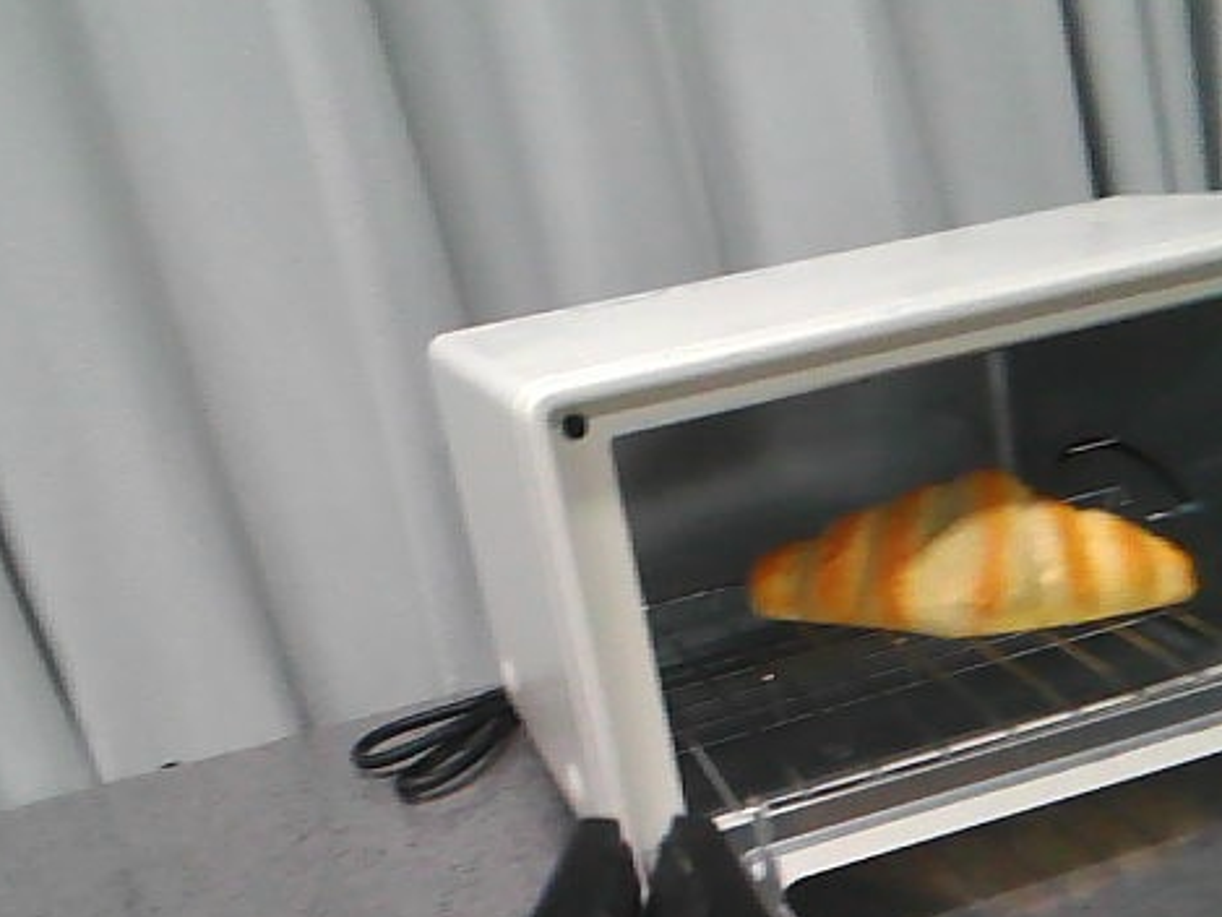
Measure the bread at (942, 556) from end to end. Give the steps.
Actual size: about 14.4 cm
Endpoints: (751, 577), (1153, 535)
Size in the image = sqrt((1153 - 751)^2 + (577 - 535)^2) = 404 px
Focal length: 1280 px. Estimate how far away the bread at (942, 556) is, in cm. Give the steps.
Distance = focal length * actual size / size in the image = 1280 * 14.4 / 404 = 45.6 cm
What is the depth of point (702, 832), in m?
0.107
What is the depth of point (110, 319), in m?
0.614
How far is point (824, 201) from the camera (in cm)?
70.1
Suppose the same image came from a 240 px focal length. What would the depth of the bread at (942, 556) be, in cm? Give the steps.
Distance = focal length * actual size / size in the image = 240 * 14.4 / 404 = 8.6 cm
